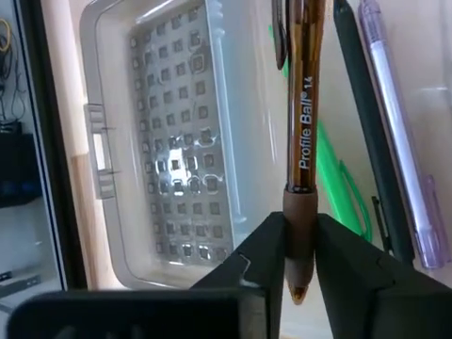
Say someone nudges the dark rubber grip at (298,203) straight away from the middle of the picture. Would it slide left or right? right
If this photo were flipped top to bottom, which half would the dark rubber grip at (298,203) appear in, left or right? right
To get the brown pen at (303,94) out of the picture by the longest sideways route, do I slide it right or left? left
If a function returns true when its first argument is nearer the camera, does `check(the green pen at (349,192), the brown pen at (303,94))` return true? no
